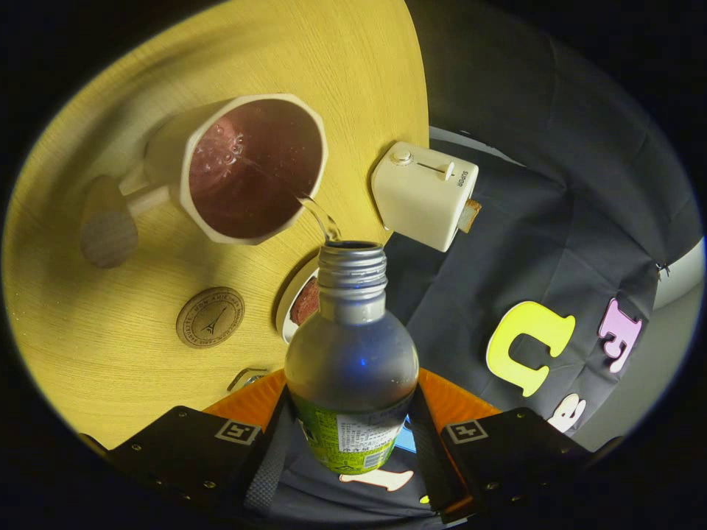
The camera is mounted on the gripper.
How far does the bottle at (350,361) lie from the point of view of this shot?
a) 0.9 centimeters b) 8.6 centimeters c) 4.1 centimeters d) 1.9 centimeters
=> b
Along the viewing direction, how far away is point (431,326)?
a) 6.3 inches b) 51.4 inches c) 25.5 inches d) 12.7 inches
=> c
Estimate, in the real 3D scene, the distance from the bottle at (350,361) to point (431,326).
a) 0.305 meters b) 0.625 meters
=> b
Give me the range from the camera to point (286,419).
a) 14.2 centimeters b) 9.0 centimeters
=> b
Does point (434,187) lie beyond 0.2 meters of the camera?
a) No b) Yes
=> b
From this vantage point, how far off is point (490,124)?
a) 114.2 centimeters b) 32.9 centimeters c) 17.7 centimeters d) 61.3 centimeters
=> d
